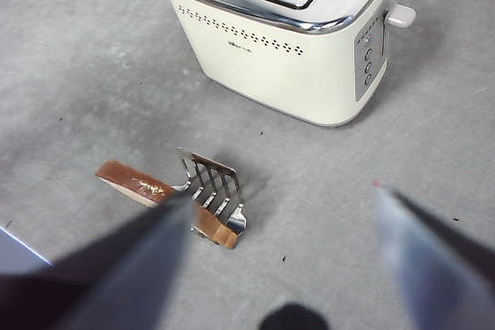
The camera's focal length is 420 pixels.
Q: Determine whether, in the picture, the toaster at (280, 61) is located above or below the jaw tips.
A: above
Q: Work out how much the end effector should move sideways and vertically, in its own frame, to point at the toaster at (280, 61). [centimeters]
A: left: 0.7 cm, down: 3.4 cm
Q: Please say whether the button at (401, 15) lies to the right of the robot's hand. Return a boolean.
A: true
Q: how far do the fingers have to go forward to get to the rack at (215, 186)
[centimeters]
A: 31.9 cm
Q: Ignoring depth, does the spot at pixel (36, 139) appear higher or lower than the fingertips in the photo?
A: higher
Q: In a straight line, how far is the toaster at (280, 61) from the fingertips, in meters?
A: 0.328 m
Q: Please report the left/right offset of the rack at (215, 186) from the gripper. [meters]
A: left: 0.083 m
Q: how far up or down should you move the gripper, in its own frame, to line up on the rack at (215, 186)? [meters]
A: down: 0.182 m
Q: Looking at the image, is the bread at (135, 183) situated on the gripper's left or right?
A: left
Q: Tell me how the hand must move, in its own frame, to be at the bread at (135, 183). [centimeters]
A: left: 13.1 cm, down: 11.4 cm, forward: 21.2 cm
